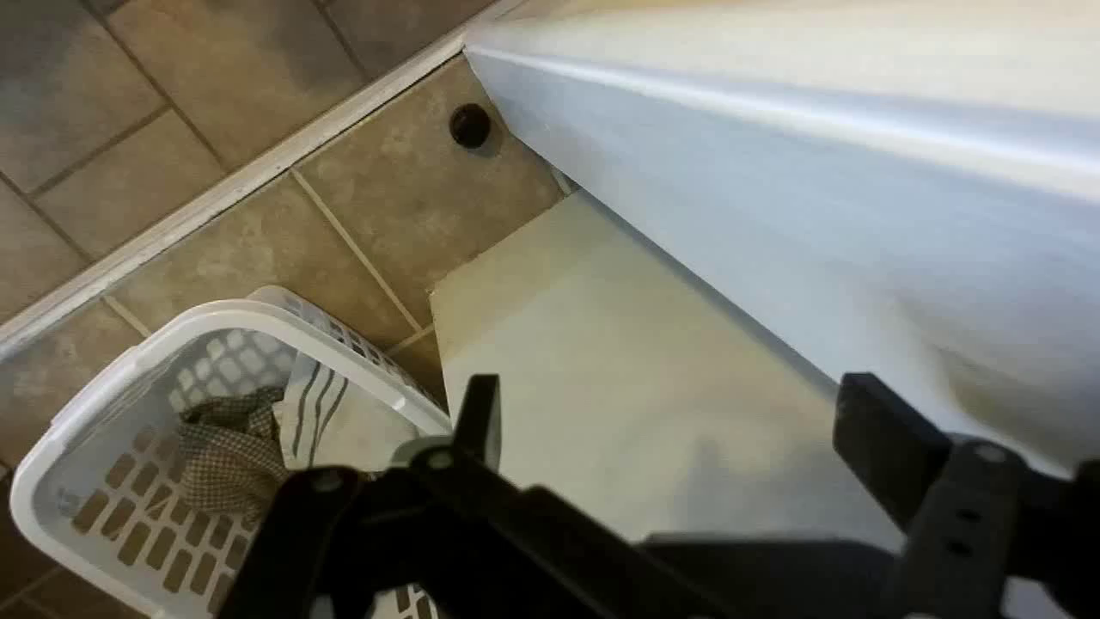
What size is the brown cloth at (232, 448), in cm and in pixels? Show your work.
Actual span: about 16.4 cm
Edges: (229, 397), (237, 513)
Apparent span = sqrt((237 - 229)^2 + (513 - 397)^2) = 116 px
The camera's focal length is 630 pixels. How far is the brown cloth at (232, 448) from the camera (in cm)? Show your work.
Distance from the camera = focal length * actual span / apparent span = 630 * 16.4 / 116 = 89.1 cm
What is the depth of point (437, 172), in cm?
89.1
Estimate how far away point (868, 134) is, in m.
0.131
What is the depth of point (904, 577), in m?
0.077
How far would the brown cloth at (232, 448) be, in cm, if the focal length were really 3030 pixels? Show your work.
Distance from the camera = focal length * actual span / apparent span = 3030 * 16.4 / 116 = 428.4 cm
